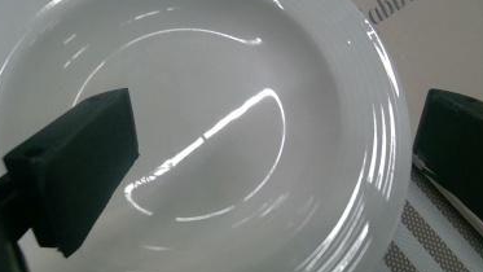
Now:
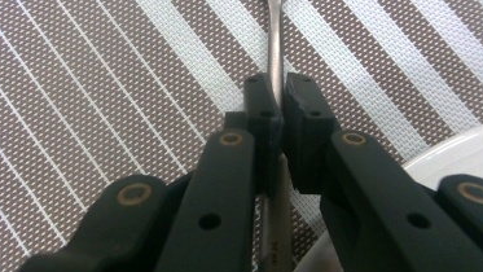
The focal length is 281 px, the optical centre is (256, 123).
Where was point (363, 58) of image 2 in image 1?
out of view
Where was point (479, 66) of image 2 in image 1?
out of view
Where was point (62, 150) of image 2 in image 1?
out of view
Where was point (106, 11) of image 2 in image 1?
out of view
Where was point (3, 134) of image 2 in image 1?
out of view
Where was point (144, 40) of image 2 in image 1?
out of view
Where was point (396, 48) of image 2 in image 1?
out of view
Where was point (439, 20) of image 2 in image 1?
out of view
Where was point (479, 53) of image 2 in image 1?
out of view
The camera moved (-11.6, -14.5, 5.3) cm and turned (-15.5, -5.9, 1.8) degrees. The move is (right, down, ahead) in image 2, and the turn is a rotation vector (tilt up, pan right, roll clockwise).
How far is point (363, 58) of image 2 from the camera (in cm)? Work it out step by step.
Same point in image 1: out of view, so can't triangulate
Depth ≈ 11.8 cm
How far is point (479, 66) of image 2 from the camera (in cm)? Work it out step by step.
Same point in image 1: out of view, so can't triangulate
Depth ≈ 11.9 cm
